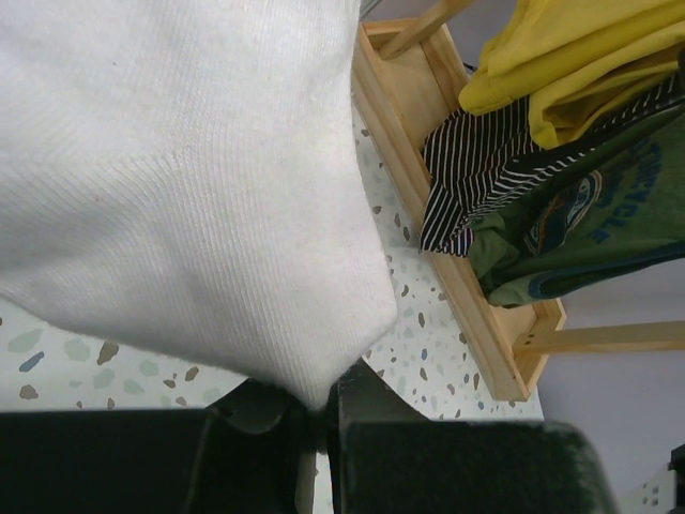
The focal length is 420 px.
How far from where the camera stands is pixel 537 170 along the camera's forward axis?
409 mm

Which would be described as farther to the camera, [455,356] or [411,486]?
[455,356]

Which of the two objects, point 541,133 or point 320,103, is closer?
point 320,103

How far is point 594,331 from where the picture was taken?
627mm

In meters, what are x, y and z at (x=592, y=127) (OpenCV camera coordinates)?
(0.236, -0.128, 0.400)

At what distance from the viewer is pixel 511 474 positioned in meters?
0.031

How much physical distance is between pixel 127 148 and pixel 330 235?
40 millimetres

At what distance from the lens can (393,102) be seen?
0.528 m

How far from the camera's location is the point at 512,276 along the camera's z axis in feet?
1.868

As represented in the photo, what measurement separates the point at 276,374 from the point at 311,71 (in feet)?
0.211

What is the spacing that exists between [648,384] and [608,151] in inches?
15.10

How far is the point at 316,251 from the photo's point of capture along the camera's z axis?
0.085 m

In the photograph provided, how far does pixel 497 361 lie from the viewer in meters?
0.610

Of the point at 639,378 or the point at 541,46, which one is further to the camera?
the point at 639,378

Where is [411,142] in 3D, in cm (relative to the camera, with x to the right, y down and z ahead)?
(8.0, -15.2, 53.8)

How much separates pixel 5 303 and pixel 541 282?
1.602 feet

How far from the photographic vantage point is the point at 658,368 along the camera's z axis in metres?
0.658
